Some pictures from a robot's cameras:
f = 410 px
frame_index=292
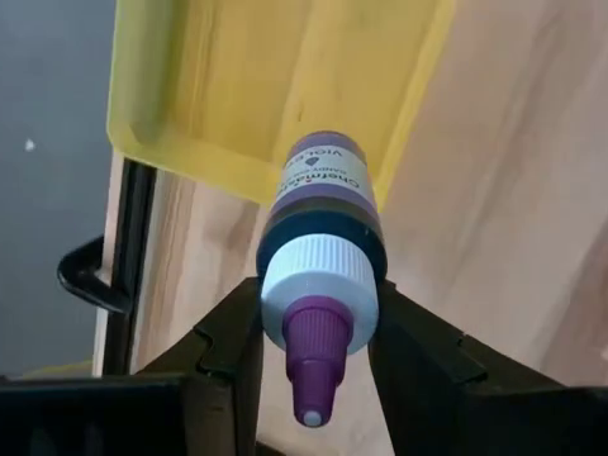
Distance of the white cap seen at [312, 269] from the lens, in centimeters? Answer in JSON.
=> {"result_cm": 8.7}
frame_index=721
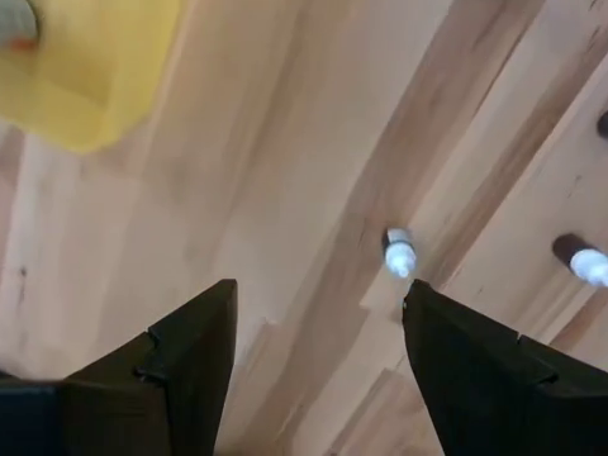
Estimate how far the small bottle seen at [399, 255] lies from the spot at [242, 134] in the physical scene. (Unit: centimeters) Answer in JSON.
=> {"result_cm": 12.5}
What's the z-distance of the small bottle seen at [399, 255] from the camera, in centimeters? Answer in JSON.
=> {"result_cm": 24.6}
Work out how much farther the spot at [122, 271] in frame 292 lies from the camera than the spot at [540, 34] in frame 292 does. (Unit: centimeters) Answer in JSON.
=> {"result_cm": 12.1}
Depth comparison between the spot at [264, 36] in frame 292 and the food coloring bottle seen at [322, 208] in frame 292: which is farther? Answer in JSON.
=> {"result": "spot at [264, 36] in frame 292"}
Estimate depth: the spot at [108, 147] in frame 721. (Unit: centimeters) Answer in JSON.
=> {"result_cm": 27.8}
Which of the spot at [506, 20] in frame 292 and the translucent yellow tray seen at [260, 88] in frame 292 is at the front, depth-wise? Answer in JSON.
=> {"result": "spot at [506, 20] in frame 292"}
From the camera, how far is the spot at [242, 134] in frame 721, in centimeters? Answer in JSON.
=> {"result_cm": 26.5}
